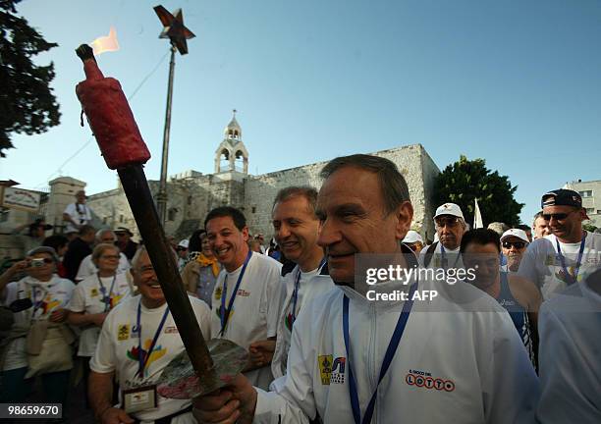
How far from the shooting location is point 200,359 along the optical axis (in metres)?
1.18

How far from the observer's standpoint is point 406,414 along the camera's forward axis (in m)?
1.34

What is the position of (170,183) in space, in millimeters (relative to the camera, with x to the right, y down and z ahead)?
(-15221, -3389, 39000)

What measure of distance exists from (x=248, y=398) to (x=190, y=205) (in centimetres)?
3957

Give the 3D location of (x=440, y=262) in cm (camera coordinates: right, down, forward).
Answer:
(186, 67, 442)

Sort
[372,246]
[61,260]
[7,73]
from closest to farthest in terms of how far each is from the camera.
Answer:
[372,246] < [61,260] < [7,73]

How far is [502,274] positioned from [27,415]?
5584 millimetres

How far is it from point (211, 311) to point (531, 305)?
9.45ft

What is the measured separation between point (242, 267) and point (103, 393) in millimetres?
1473

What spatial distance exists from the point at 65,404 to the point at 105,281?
165 centimetres

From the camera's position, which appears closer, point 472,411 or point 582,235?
point 472,411

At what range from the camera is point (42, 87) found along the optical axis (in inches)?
402

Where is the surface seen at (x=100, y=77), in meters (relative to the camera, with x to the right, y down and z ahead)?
(-0.57, -0.39, 0.95)

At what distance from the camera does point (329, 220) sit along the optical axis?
1596mm

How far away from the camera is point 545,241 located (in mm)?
3832

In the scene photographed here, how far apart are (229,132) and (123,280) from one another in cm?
4567

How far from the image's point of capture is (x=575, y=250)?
12.2 ft

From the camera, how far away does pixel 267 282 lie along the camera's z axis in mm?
3223

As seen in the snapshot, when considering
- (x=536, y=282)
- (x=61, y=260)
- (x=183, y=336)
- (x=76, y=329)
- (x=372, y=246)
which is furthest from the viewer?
(x=61, y=260)

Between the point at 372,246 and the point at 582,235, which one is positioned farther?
the point at 582,235

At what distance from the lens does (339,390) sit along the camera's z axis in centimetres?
148

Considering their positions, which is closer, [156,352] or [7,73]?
[156,352]

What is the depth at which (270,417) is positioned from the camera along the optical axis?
143 centimetres
